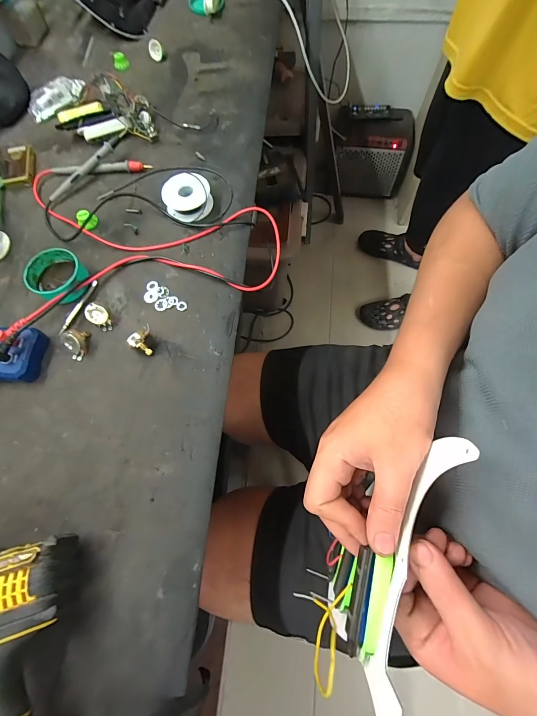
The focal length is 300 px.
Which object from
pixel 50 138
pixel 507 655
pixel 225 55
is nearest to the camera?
pixel 507 655

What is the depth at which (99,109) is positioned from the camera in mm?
429

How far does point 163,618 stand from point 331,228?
1.413m

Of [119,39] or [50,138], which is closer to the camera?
[50,138]

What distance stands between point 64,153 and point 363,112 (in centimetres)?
120.1

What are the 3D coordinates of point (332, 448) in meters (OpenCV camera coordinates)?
(0.050, 0.072, 0.236)

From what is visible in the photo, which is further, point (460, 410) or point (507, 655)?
point (460, 410)

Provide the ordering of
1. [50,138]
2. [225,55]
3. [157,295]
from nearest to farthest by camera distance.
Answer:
[157,295] → [50,138] → [225,55]

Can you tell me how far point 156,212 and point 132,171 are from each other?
0.087m

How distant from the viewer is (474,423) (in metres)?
0.259

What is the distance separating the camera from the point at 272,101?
3.273 ft

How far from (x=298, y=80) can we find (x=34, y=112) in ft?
3.004

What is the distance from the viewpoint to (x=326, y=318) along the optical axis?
124.7 cm

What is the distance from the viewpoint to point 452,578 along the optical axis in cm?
21.2

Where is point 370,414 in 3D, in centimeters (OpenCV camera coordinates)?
(7.9, 4.4, 23.3)

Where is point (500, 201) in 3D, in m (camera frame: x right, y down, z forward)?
(0.220, -0.148, 0.284)

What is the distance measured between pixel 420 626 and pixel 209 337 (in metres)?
0.310

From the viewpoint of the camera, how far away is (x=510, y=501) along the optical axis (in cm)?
21.6

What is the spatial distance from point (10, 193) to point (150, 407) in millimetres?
381

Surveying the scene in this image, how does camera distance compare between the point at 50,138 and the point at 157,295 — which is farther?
the point at 50,138

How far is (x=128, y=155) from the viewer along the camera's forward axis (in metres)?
0.441

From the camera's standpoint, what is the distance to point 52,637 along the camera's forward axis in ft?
0.797

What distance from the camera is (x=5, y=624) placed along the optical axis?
0.695ft
